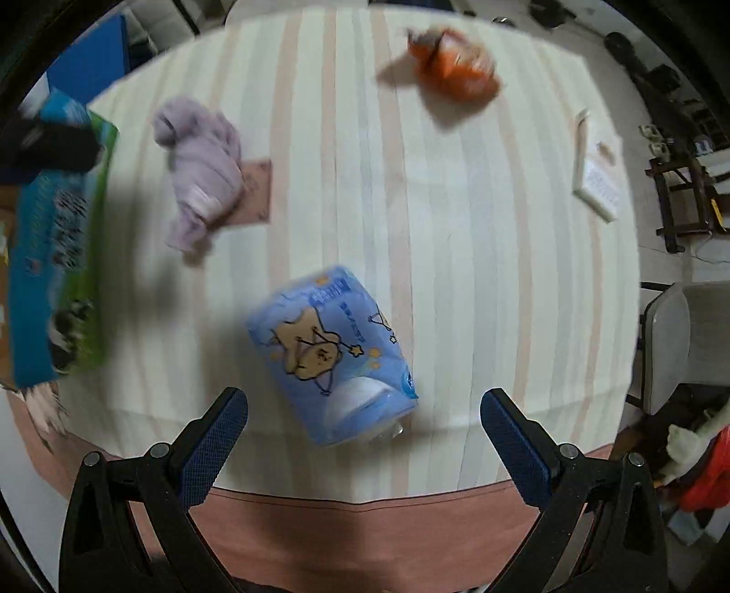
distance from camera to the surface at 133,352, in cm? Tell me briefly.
In camera coordinates, the surface at 133,352 has a depth of 18 cm.
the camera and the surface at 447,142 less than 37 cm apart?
yes
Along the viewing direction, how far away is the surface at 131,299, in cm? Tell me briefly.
The range from the camera to the surface at 131,299 is 18 cm.
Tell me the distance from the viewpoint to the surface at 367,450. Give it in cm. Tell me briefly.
Relative to the camera, the surface at 367,450 sits at a depth of 19 cm.
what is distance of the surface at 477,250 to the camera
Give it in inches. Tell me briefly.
The depth of the surface at 477,250 is 7 in.
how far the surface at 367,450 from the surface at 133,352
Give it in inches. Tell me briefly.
The Euclidean distance from the surface at 367,450 to the surface at 133,352 measures 8 in.
